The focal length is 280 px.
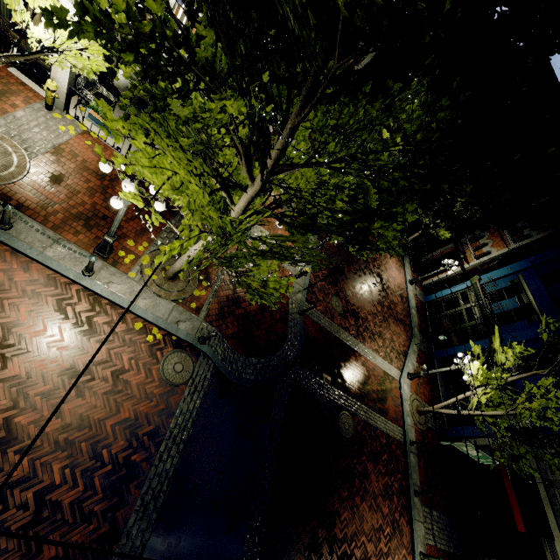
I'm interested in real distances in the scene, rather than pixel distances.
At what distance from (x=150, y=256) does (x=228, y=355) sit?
4094 mm

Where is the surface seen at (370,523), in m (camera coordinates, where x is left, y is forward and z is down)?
(-3.35, 10.36, 9.02)

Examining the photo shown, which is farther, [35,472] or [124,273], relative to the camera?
[124,273]

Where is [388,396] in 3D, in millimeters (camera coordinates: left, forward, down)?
(-5542, 14359, 5991)

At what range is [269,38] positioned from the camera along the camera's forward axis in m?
3.38

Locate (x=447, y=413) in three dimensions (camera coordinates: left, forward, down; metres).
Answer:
(-8.52, 14.23, 6.78)

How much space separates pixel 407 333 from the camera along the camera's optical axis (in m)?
18.8

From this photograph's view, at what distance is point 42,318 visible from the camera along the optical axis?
21.8 ft

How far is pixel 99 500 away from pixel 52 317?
13.9ft

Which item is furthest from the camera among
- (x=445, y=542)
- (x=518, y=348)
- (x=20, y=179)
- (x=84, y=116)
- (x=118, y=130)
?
(x=445, y=542)

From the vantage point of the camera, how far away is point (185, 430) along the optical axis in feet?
25.1

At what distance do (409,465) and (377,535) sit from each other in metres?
3.70

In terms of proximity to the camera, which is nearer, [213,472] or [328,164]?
[328,164]

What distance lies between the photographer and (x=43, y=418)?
596cm

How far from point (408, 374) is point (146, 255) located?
15.1 metres

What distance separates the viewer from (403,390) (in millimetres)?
15289

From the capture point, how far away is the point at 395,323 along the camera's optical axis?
18328 millimetres

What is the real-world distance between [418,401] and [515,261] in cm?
1374

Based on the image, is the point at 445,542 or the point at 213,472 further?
the point at 445,542

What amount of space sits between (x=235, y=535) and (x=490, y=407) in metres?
13.0

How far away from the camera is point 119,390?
7.04 metres

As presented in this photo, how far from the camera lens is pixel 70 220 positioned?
7.84 meters

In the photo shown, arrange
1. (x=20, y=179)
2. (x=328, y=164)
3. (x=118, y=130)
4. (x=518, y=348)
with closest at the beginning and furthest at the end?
(x=118, y=130), (x=328, y=164), (x=20, y=179), (x=518, y=348)
